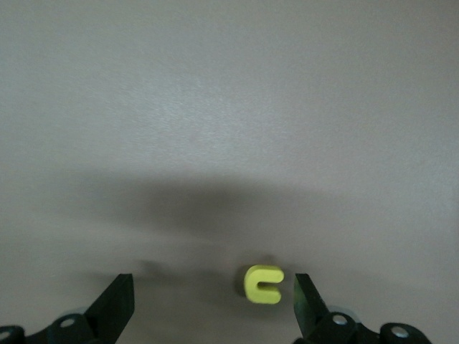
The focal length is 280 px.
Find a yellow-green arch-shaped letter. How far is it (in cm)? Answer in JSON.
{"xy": [252, 285], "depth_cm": 18.1}
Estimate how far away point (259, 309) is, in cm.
18.9
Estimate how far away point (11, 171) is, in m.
0.169
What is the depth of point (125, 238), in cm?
17.8
